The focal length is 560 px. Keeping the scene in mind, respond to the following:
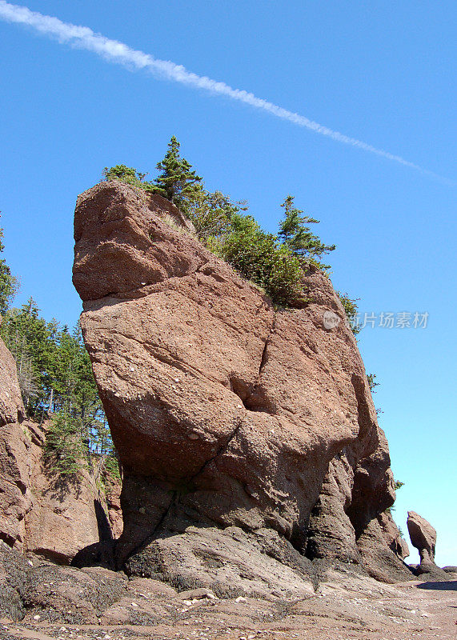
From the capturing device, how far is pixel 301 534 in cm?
1106

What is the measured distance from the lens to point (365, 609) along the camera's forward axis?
8.66 m

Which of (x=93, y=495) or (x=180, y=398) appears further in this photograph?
(x=93, y=495)

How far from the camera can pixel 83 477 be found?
2144cm

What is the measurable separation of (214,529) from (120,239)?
528cm

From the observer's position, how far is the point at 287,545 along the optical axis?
33.4 ft

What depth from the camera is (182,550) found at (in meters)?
8.86

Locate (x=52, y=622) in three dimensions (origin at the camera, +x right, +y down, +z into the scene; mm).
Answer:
(-1938, 3334, 6191)

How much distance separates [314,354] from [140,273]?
422 cm

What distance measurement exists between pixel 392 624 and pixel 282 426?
3708mm

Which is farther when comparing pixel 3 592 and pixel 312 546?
pixel 312 546

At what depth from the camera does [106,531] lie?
21109 mm

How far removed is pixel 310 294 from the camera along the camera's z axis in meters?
13.0

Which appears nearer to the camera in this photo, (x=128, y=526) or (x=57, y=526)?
(x=128, y=526)

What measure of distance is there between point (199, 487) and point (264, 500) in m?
1.21

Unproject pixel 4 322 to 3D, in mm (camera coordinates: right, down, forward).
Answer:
(-9790, 122, 24578)

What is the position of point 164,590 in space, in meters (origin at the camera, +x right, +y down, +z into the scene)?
(-0.91, 3.84, 7.96)

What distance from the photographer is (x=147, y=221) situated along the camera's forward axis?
10.3 m

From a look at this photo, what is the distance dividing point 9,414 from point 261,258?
234 inches

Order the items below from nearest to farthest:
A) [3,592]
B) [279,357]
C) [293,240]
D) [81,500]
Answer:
1. [3,592]
2. [279,357]
3. [293,240]
4. [81,500]

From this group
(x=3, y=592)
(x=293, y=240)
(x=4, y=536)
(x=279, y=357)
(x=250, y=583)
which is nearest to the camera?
(x=3, y=592)

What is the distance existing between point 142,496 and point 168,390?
214cm

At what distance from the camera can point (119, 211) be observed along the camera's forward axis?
10.0 m
